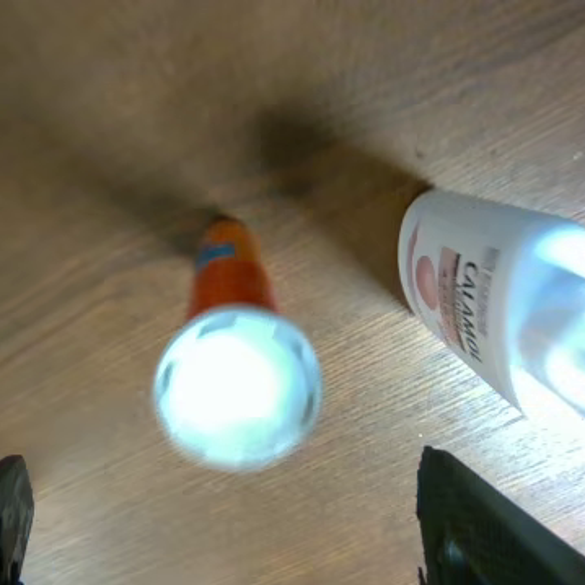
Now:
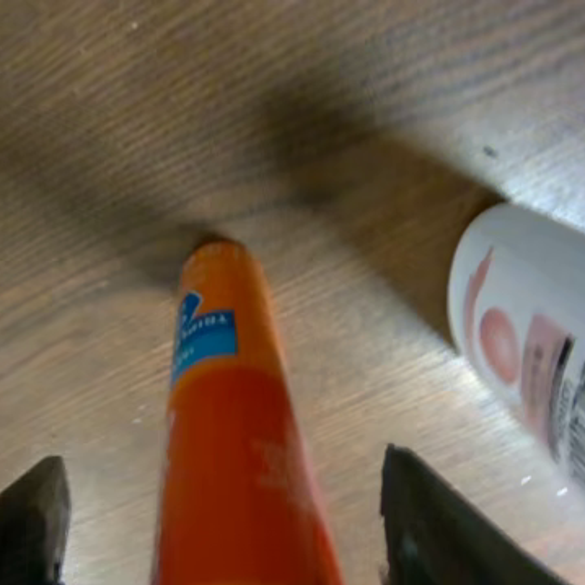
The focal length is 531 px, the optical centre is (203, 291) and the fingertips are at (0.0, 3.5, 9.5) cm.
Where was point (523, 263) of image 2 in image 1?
[436, 218]
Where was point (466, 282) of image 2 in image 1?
[407, 246]
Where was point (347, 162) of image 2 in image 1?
[317, 163]
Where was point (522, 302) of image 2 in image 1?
[435, 243]
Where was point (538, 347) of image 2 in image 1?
[444, 270]
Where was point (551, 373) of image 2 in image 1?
[451, 285]
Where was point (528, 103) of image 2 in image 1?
[443, 121]
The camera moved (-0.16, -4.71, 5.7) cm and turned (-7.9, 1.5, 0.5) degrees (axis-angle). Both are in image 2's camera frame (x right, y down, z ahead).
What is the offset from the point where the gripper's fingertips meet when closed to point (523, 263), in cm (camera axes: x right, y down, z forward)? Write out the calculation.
Same point in image 1: (436, 218)
Lens distortion: small
Without the rotation = (436, 218) rotated by (7.9, -1.5, -0.5) degrees = (425, 141)
Shift in y = 141 − 263 = -122 px
Pixels from centre = 141 − 291 = -150 px
Depth = (focal length × move down − pixels from centre × move ahead) / shift = (531 × (-4.71) − (-150) × 5.7) / (-122) = (-2501.01 − (-855)) / (-122) = -1646.01 / (-122) = 13.5 cm
Right of the camera = (x − centre x) × depth / focal length = (523 − 203) × 13.5 / 531 = 8.1 cm
Down from the camera = (y − centre y) × depth / focal length = (263 − 291) × 13.5 / 531 = -0.7 cm
Offset = (right, down, depth) − fingertips = (8.1, -0.7, 13.5) − (0.0, 3.5, 9.5) = (8.1, -4.2, 4.0) cm
Between the fingers? no
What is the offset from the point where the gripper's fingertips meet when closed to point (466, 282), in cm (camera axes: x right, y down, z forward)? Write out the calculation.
Same point in image 1: (407, 246)
Lens distortion: small
Without the rotation = (407, 246) rotated by (7.9, -1.5, -0.5) degrees = (395, 170)
Shift in y = 170 − 282 = -112 px
Pixels from centre = 170 − 291 = -121 px
Depth = (focal length × move down − pixels from centre × move ahead) / shift = (531 × (-4.71) − (-121) × 5.7) / (-112) = (-2501.01 − (-689.7)) / (-112) = -1811.31 / (-112) = 16.2 cm
Right of the camera = (x − centre x) × depth / focal length = (466 − 203) × 16.2 / 531 = 8.0 cm
Down from the camera = (y − centre y) × depth / focal length = (282 − 291) × 16.2 / 531 = -0.3 cm
Offset = (right, down, depth) − fingertips = (8.0, -0.3, 16.2) − (0.0, 3.5, 9.5) = (8.0, -3.8, 6.7) cm
Between the fingers? no
